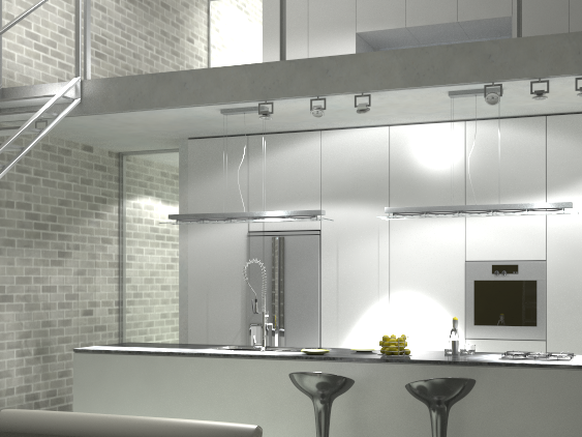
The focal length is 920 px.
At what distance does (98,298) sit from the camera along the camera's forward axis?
990cm

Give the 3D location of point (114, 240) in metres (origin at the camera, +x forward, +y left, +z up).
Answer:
(10.24, 1.98, -0.25)

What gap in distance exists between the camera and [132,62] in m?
10.8

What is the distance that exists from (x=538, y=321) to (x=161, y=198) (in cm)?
433

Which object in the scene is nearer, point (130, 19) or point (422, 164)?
point (422, 164)

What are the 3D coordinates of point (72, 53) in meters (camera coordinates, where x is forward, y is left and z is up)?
(9.61, 2.27, 1.71)

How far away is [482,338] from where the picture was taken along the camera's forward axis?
323 inches

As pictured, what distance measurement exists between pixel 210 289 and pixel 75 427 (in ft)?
12.3

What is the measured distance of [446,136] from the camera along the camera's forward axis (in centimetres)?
845

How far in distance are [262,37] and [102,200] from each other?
3.66 m

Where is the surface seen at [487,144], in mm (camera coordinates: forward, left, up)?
(8323, -1754, 655)

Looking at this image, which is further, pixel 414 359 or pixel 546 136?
pixel 546 136

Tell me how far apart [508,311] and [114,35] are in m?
5.35

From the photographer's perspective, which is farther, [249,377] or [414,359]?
[249,377]

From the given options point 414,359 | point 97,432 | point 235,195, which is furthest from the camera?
point 235,195

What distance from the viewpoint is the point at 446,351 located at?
7076 millimetres

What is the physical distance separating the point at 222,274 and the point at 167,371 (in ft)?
6.86

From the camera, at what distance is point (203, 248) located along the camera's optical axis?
9.24 m

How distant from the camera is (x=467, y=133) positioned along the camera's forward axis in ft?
27.5

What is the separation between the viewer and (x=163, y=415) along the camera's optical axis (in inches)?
282

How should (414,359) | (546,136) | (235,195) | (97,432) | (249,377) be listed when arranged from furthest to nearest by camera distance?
1. (235,195)
2. (546,136)
3. (249,377)
4. (414,359)
5. (97,432)

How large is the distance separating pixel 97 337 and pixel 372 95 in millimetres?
4343

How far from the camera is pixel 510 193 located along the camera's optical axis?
822 cm
